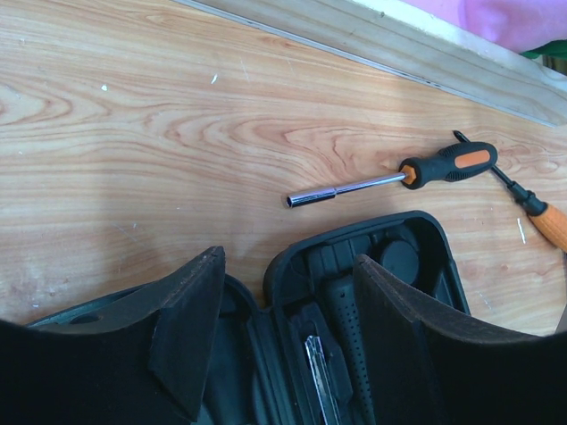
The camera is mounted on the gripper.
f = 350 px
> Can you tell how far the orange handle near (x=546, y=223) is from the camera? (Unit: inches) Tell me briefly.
Its depth is about 13.1 inches.
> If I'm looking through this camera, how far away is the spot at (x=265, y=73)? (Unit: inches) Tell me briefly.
Looks like 9.4 inches.
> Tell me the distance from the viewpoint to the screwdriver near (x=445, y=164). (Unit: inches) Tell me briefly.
10.5 inches or so.
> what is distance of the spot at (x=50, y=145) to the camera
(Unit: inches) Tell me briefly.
Approximately 7.1 inches.
